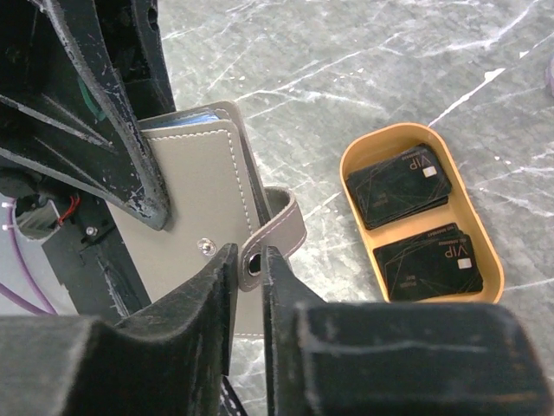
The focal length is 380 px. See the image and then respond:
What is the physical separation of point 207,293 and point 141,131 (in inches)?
3.18

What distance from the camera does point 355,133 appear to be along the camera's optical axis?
1.389 feet

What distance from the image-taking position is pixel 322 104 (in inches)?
17.31

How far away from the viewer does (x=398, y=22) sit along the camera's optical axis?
1.436 feet

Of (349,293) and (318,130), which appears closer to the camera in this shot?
(349,293)

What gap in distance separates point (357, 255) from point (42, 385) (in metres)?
0.383

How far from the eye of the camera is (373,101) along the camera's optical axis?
1.397 ft

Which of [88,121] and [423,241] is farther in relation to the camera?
[423,241]

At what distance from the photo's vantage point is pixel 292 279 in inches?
4.15

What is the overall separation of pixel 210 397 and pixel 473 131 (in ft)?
1.315

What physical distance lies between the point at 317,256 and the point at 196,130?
28.8 cm

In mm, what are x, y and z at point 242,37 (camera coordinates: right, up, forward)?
(-45, 221, 484)

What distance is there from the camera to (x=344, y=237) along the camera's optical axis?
1.324 feet

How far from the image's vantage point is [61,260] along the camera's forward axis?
0.474m

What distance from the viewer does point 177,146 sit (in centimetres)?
14.3

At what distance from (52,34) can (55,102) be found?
0.025 meters

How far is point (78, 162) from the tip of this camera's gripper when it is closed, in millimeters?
82

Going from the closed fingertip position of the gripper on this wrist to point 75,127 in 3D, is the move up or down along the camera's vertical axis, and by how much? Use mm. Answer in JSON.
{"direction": "up", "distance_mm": 49}

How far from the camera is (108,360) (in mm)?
38

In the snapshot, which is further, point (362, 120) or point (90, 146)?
point (362, 120)

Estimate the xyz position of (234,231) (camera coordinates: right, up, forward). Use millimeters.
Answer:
(-18, -10, 155)

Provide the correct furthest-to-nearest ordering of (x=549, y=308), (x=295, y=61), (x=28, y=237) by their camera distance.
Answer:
(x=28, y=237), (x=295, y=61), (x=549, y=308)

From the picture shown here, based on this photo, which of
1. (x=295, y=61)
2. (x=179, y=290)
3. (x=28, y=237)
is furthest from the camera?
(x=28, y=237)

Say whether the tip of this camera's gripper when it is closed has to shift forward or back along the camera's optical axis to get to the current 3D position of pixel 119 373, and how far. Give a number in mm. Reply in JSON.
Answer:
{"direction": "back", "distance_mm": 109}

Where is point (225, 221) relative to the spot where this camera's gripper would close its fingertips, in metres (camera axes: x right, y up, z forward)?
(-0.011, 0.012, 0.005)

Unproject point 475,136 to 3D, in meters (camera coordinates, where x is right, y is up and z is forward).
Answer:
(0.205, 0.074, 0.393)

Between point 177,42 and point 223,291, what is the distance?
0.485 metres
